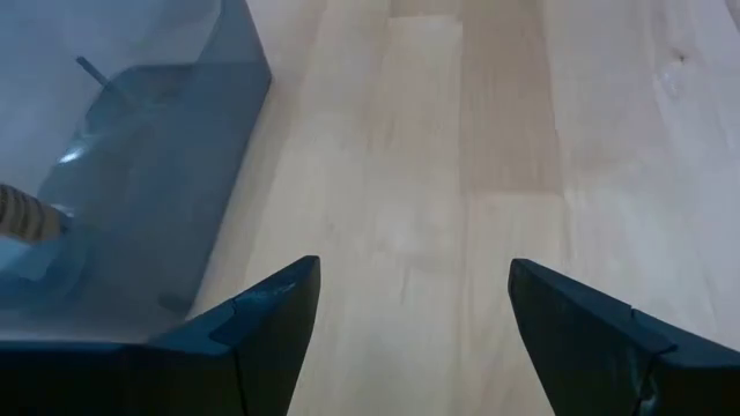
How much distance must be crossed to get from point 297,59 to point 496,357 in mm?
205

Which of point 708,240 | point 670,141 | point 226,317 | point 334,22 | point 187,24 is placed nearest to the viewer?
point 226,317

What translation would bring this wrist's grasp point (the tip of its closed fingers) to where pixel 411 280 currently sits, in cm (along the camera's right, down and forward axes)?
(0.6, 1.0, 5.0)

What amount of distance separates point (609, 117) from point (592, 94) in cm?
1.7

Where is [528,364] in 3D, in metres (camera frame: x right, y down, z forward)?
(0.058, 0.057, 0.138)

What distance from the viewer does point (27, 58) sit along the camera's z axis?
0.214 meters

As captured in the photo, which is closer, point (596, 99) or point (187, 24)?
point (596, 99)

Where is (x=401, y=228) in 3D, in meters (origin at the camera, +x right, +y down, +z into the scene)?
(0.013, 0.008, 0.172)

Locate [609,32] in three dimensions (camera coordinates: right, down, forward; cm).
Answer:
(13.5, -10.2, 21.0)

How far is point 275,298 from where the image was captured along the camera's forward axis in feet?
0.258

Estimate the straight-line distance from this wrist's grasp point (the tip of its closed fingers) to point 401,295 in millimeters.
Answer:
50

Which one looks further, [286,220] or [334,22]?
[334,22]

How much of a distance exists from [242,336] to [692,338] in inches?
2.96

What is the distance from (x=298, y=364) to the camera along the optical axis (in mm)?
91

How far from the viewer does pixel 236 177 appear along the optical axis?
199mm

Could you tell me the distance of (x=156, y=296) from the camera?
0.147m

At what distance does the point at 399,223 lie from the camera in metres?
0.173

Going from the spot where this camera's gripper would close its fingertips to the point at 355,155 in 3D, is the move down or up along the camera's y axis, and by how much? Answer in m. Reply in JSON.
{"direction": "up", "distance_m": 0.048}

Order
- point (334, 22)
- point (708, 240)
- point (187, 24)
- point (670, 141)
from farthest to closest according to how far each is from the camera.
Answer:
1. point (334, 22)
2. point (187, 24)
3. point (670, 141)
4. point (708, 240)

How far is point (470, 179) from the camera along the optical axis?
0.179 m

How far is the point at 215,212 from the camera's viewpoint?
0.180m

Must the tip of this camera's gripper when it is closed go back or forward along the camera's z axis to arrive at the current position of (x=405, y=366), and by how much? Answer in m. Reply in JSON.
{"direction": "forward", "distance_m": 0.034}

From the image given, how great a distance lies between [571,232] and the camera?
0.521ft

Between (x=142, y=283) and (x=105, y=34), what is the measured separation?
18.7cm

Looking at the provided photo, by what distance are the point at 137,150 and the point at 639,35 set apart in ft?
0.965

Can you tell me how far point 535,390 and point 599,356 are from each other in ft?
0.258

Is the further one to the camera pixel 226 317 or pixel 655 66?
pixel 655 66
